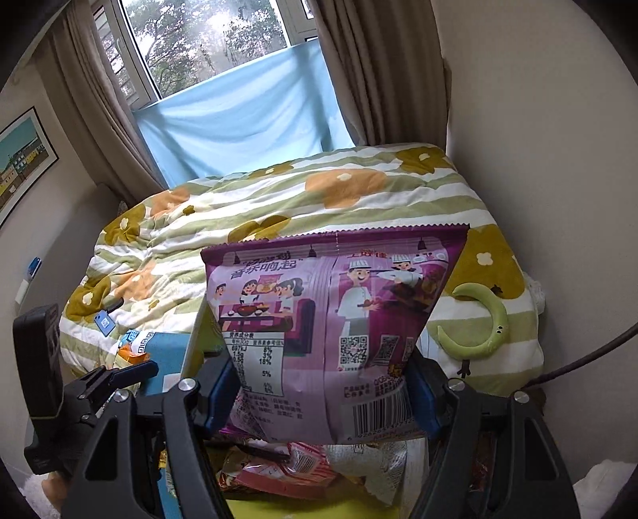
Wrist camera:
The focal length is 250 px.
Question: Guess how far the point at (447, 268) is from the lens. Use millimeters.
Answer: In this image, the depth of the point at (447, 268) is roughly 85 millimeters.

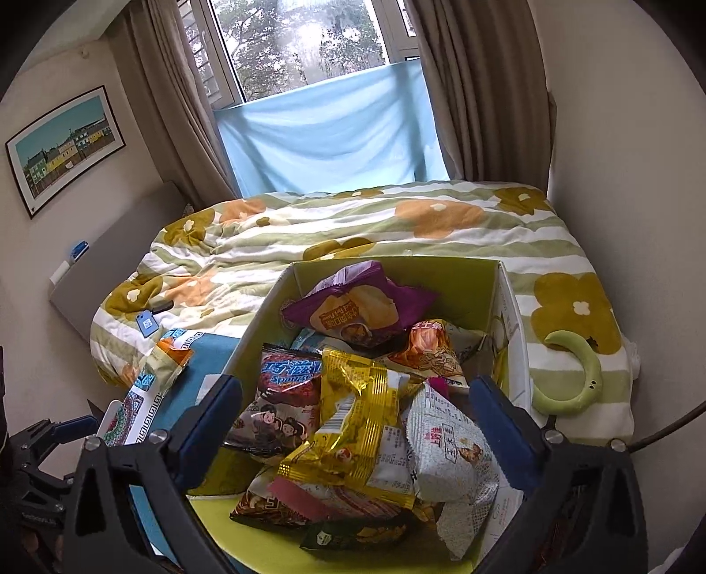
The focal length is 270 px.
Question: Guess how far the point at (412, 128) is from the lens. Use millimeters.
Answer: In this image, the depth of the point at (412, 128) is roughly 1100 millimeters.

